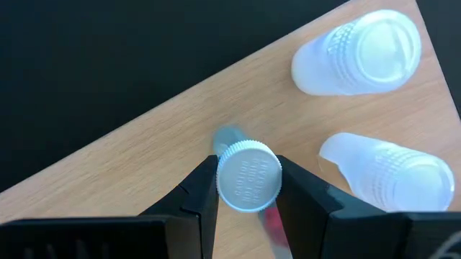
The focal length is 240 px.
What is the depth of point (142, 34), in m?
0.179
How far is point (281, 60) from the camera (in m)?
0.146
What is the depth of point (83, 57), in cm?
17.7
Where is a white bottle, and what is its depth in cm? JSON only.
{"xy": [359, 60], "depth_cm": 9.3}
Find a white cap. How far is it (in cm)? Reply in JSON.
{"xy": [248, 177], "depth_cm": 9.1}
